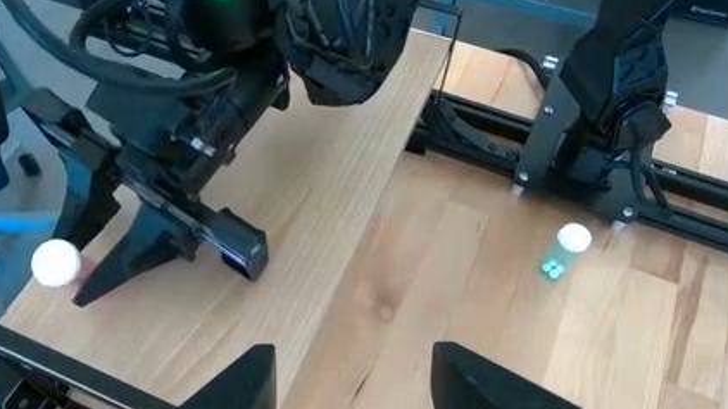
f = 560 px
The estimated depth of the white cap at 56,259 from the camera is 33 cm.
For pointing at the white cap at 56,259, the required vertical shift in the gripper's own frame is down.
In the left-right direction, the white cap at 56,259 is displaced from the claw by 16 cm left.
